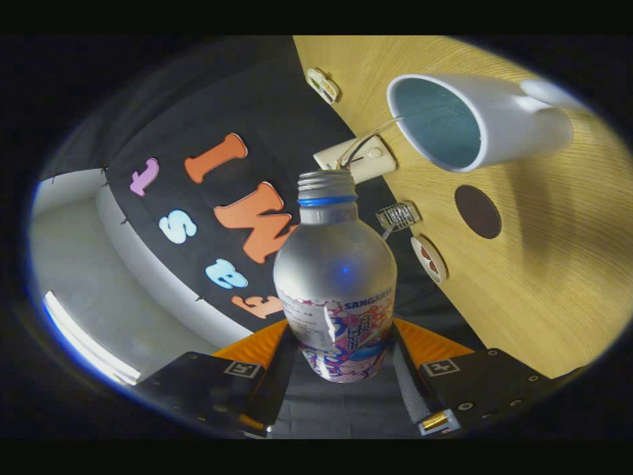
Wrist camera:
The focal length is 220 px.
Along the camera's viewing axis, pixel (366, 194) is 33.3 inches out.
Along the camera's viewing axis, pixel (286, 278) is 3.7 inches out.
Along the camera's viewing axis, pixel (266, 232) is 37.3 inches out.
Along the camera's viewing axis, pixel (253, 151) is 28.9 inches out.
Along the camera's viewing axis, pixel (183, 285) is 48.6 inches out.
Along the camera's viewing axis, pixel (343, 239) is 3.6 inches out.
